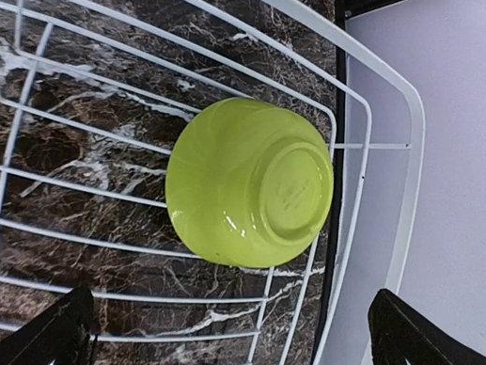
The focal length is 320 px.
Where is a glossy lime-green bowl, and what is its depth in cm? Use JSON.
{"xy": [249, 181], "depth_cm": 15.9}
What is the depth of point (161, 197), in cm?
21.0
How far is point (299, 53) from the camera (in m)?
0.280
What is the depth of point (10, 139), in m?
0.158
